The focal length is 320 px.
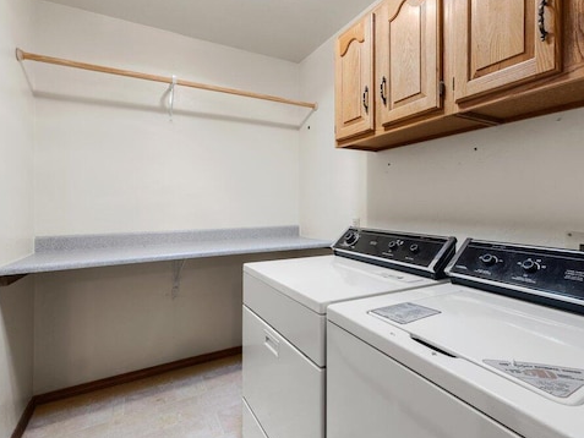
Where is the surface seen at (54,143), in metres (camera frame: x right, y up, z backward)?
(-1.47, 0.48, -2.22)

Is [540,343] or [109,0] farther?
[109,0]

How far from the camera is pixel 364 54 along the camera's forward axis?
1.55 metres

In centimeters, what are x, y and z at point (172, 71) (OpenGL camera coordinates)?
(-86, 109, -248)

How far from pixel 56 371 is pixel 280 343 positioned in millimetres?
1854

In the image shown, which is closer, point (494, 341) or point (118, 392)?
point (494, 341)

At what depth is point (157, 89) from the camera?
96.0 inches

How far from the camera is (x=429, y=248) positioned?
131 cm

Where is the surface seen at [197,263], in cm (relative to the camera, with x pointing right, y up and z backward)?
(-70, -34, -257)

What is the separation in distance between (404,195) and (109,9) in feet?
7.30

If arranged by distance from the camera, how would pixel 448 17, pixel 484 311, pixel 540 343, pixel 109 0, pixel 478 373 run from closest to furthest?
1. pixel 478 373
2. pixel 540 343
3. pixel 484 311
4. pixel 448 17
5. pixel 109 0

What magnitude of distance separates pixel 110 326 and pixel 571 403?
257 cm

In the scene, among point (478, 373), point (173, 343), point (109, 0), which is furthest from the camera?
point (173, 343)

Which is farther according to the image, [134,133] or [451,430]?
[134,133]

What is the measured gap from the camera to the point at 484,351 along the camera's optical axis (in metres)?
0.61

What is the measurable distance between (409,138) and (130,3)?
194 cm

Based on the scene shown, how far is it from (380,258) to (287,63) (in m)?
2.11

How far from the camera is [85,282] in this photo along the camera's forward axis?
7.54 ft

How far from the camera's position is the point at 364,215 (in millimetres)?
2050

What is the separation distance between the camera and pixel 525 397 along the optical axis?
46cm

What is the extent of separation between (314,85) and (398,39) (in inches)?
55.4

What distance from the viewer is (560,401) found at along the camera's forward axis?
0.44 m

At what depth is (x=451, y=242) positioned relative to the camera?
4.15 feet
